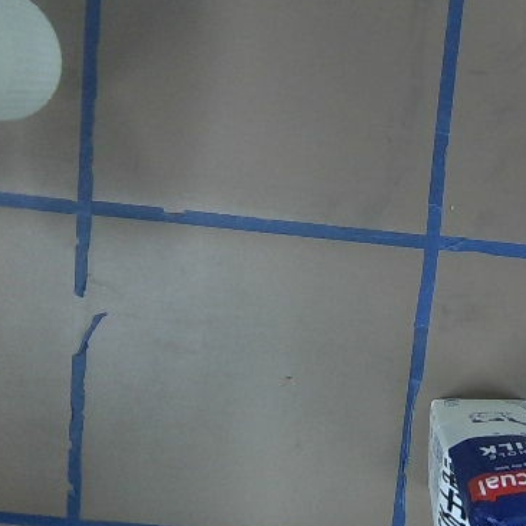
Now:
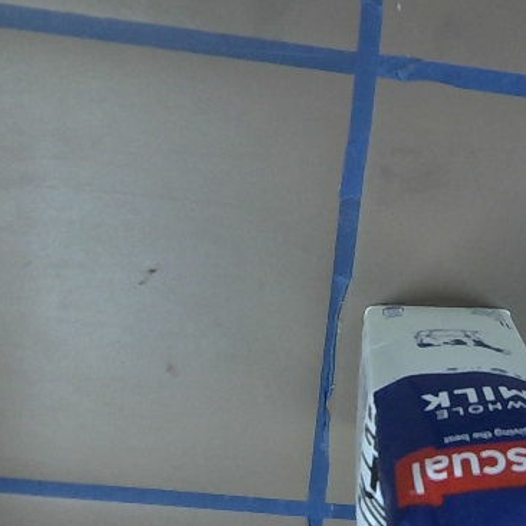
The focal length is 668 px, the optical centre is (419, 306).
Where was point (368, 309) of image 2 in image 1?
[433, 401]
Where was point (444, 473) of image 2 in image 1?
[496, 485]
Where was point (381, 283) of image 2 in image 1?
[442, 384]
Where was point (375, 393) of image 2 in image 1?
[449, 449]
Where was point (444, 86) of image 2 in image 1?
[482, 254]
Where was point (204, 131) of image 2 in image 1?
[328, 286]
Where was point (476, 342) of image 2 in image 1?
[509, 419]
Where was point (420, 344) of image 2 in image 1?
[473, 420]
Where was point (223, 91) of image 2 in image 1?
[341, 261]
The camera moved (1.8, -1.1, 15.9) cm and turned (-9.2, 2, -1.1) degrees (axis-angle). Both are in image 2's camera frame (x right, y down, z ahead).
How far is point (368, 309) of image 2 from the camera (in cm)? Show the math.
Same point in image 1: (433, 401)
Lens distortion: small
Without the rotation = (433, 401) rotated by (9.2, -2, 1.1) degrees = (409, 293)
Disparity in x = 409 - 368 = 41 px
Pixels from centre = 409 - 419 = -10 px
Depth = (focal length * move right - pixels from centre * move ahead) / disparity = (668 * 1.8 - (-10) * 15.9) / 41 = (1202.4 - (-159)) / 41 = 1361.4 / 41 = 33.2 cm
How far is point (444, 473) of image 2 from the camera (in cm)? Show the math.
Same point in image 1: (496, 485)
Lens distortion: small
Without the rotation = (496, 485) rotated by (9.2, -2, 1.1) degrees = (468, 375)
Disparity in y = 375 - 473 = -98 px
Pixels from centre = 375 - 306 = 69 px
Depth = (focal length * move down - pixels from centre * move ahead) / disparity = (668 * (-1.1) - 69 * 15.9) / (-98) = (-734.8 - 1097.1) / (-98) = -1831.9 / (-98) = 18.7 cm
